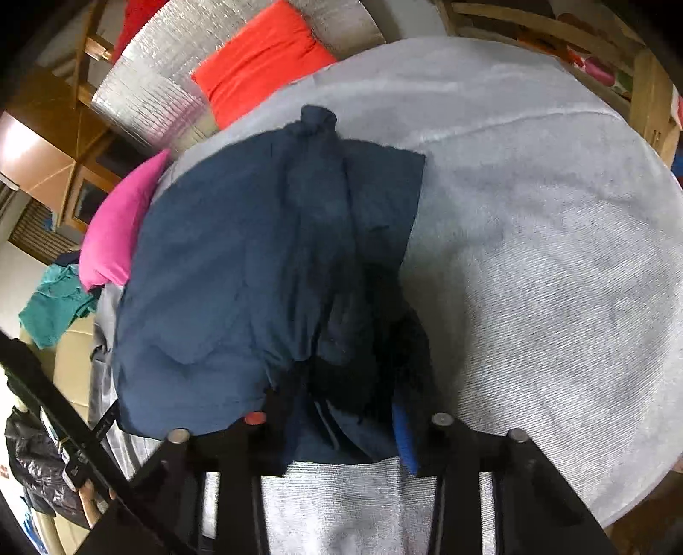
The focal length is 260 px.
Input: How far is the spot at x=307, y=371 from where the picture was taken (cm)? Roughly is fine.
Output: Maybe 11 cm.
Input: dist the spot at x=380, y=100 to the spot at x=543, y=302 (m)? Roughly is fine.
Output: About 0.29 m.
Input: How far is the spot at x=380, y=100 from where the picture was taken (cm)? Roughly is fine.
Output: It's roughly 25 cm from the lens.
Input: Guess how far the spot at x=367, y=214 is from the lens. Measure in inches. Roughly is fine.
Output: Looks like 6 in.
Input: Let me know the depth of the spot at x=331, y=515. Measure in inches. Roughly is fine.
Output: Approximately 5 in.
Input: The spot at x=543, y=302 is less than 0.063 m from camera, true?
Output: no
